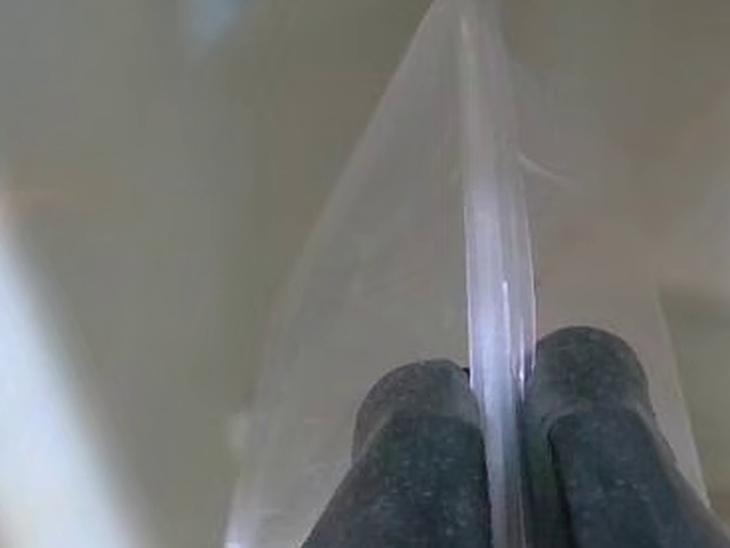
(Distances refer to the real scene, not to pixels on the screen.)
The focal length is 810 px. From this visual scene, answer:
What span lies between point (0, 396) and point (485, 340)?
12.6cm

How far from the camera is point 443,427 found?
71 mm

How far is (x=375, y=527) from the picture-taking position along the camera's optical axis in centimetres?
6.1

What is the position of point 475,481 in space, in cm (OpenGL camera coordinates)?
(1.0, -1.8, -6.7)

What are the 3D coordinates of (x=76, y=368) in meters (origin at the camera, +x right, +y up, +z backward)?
(-0.070, -0.024, -0.202)

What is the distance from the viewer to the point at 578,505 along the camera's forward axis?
62mm

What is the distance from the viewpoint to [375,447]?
0.071 meters

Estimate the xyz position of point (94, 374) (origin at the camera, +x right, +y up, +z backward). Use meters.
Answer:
(-0.068, -0.026, -0.208)

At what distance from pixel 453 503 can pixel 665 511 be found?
17 millimetres

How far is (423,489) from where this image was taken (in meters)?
0.064

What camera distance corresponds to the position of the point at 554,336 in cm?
9.1

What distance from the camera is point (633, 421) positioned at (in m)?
0.070

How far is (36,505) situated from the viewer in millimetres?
191

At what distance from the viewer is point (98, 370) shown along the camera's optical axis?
0.209 m

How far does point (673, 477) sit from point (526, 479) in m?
0.015
